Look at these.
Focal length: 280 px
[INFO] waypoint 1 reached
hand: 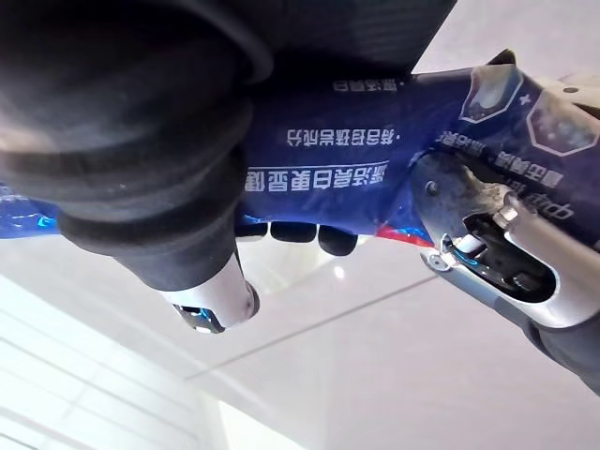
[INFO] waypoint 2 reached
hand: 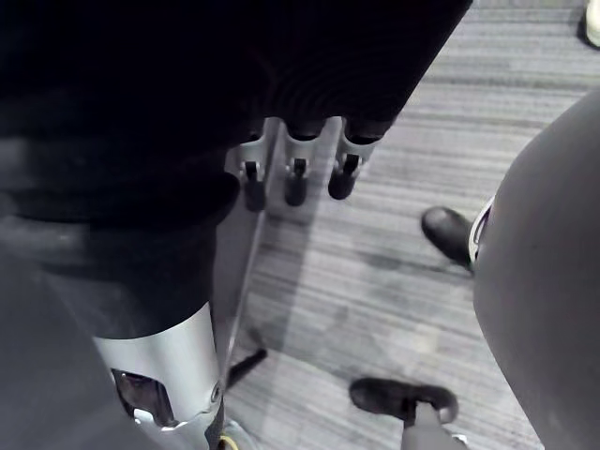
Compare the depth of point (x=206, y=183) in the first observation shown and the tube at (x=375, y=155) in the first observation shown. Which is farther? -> The tube at (x=375, y=155) in the first observation shown
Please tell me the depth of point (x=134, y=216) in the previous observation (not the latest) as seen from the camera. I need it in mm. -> 64 mm
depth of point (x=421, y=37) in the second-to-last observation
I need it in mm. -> 83 mm
